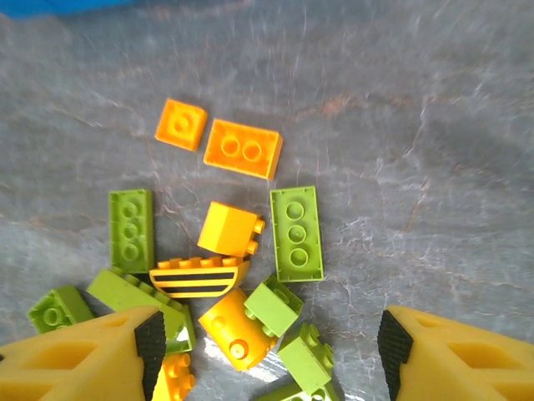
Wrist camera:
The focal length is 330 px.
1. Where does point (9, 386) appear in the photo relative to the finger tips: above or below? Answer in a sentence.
In the photo, point (9, 386) is below the finger tips.
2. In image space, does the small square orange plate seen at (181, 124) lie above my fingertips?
Yes.
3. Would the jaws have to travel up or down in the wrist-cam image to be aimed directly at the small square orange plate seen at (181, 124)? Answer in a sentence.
Go up to aim at the small square orange plate seen at (181, 124).
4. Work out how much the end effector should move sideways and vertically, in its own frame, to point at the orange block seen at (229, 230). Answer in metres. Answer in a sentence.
Aligning the claw with the orange block seen at (229, 230) in the tool frame takes 0.027 m to the left and 0.043 m down.
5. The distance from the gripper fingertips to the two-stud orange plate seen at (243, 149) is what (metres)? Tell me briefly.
About 0.150 m.
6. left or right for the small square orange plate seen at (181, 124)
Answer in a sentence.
I'm going with left.
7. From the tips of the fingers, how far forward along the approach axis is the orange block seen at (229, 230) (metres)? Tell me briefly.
0.118 m ahead.
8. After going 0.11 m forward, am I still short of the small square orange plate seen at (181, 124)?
yes
